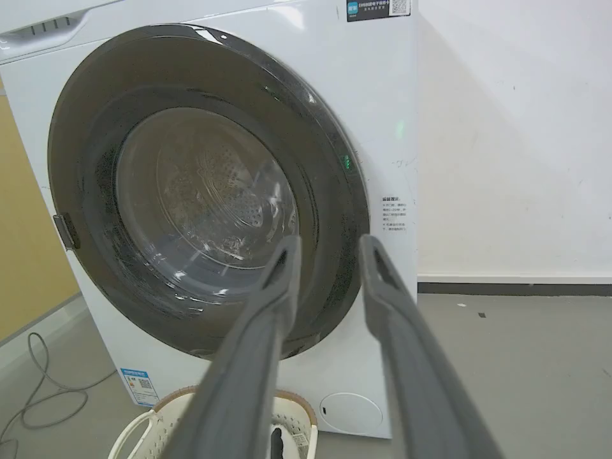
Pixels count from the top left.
(1) What's farther from the viewpoint: the white wall at 556,127 or point 34,261?
Solution: point 34,261
(2) What's the distance to point 355,314 from the camera position, in cm?
Solution: approx. 47.3 cm
(3) am i right that point 596,162 is further from camera than point 16,376
Answer yes or no.
Solution: no
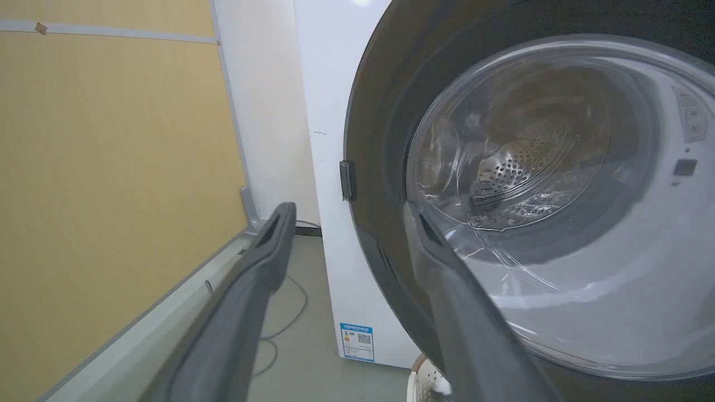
(4) What's farther from the viewpoint: point 158,188 or the yellow partition at 111,167?
Solution: point 158,188
(5) What's the distance to point 76,34 from the camera position, in cm?
Solution: approx. 53.3 cm
(6) am i right that point 140,268 is further from camera than point 252,205
Answer yes or no.
Solution: no
